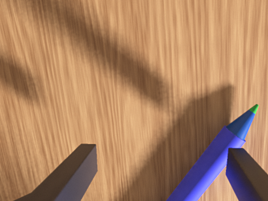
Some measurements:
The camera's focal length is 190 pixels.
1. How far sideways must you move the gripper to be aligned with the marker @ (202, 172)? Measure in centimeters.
2.8 cm to the right.
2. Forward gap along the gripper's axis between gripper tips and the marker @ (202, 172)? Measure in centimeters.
~0.9 cm.
